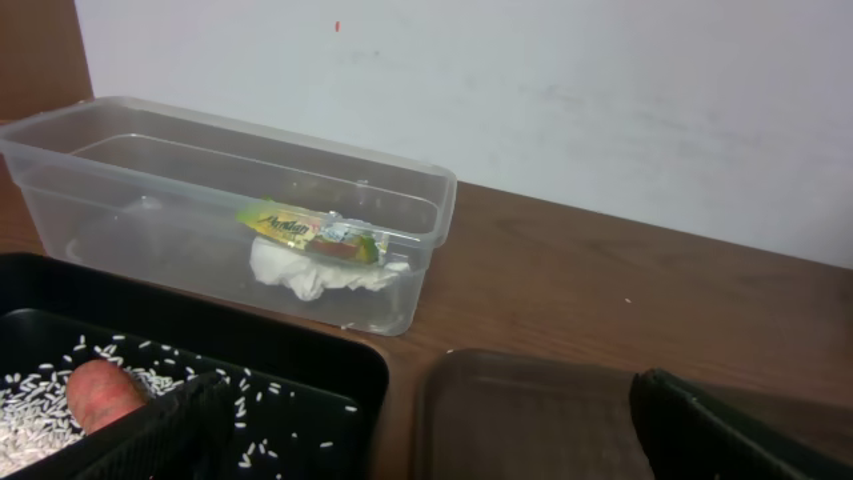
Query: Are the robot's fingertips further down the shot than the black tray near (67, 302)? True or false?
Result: True.
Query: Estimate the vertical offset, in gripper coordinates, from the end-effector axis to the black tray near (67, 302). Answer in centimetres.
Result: Down: 8.7 centimetres.
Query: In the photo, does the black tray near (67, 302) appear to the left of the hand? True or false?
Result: True.
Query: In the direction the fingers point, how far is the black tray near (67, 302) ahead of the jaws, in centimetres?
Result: 16.3 centimetres.
